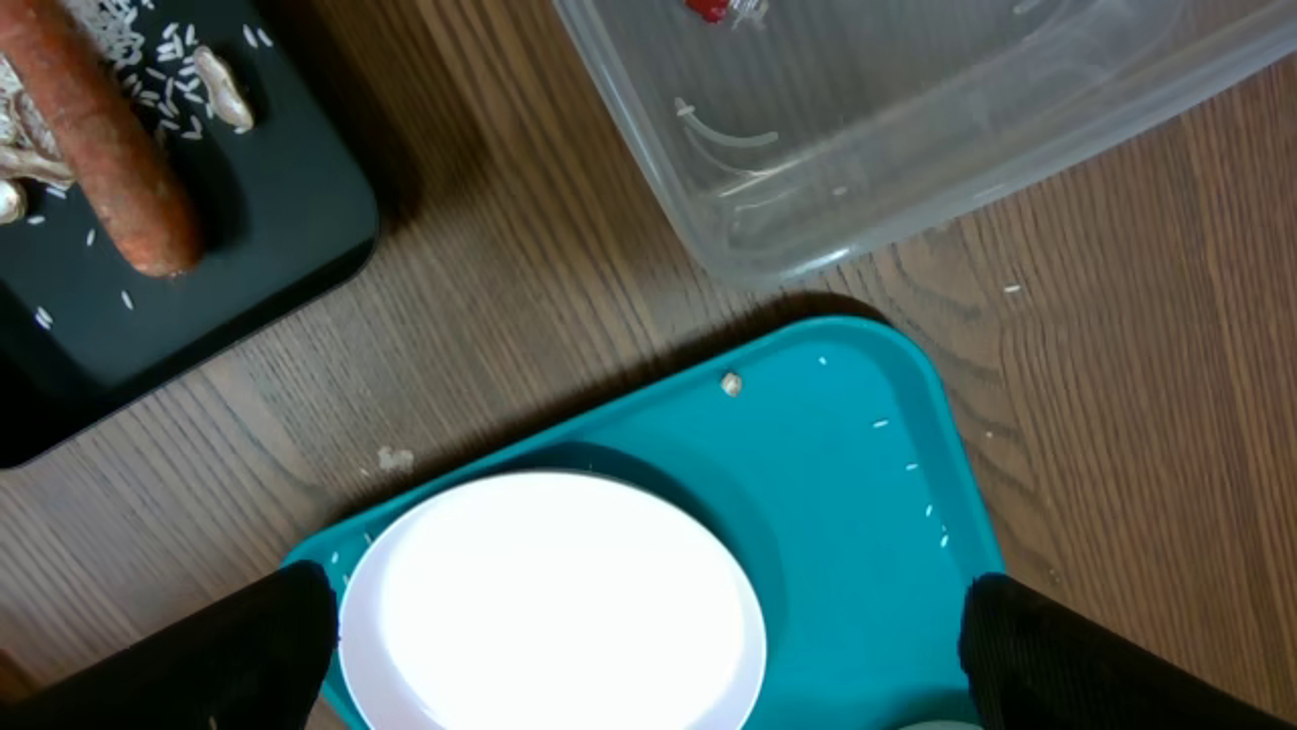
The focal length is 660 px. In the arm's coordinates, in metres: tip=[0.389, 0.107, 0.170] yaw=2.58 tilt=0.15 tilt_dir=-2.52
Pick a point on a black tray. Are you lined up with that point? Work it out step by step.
Black tray: at (276, 183)
Where the gripper would land: (624, 312)
Gap right in the picture ≈ -0.127 m
Gap up in the picture ≈ 0.049 m
Picture right, in the arm's axes = (cos(yaw), sin(yaw)) = (cos(2.58), sin(2.58)) = (-0.846, 0.533)
Picture up, in the arm's axes = (-sin(yaw), cos(yaw)) = (-0.533, -0.846)
Move = gap right × picture right + gap up × picture up = -0.127 × (-0.846, 0.533) + 0.049 × (-0.533, -0.846) = (0.081, -0.109) m
Target = tip + move = (0.389, 0.107) + (0.081, -0.109) = (0.470, -0.002) m
Distance to move = √(0.081² + (-0.109)²) = 0.136 m
Lined up (within 0.02 m)? 0.136 ≥ 0.02, so no
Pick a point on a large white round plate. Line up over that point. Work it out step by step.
Large white round plate: at (552, 609)
Where the gripper would land: (624, 312)
Gap right in the picture ≈ -0.033 m
Gap up in the picture ≈ -0.138 m
Picture right, in the arm's axes = (cos(yaw), sin(yaw)) = (cos(2.58), sin(2.58)) = (-0.846, 0.533)
Picture up, in the arm's axes = (-sin(yaw), cos(yaw)) = (-0.533, -0.846)
Move = gap right × picture right + gap up × picture up = -0.033 × (-0.846, 0.533) + (-0.138) × (-0.533, -0.846) = (0.101, 0.099) m
Target = tip + move = (0.389, 0.107) + (0.101, 0.099) = (0.490, 0.206) m
Distance to move = √(0.101² + 0.099²) = 0.141 m
Already lined up (within 0.02 m)? 0.141 ≥ 0.02, so no
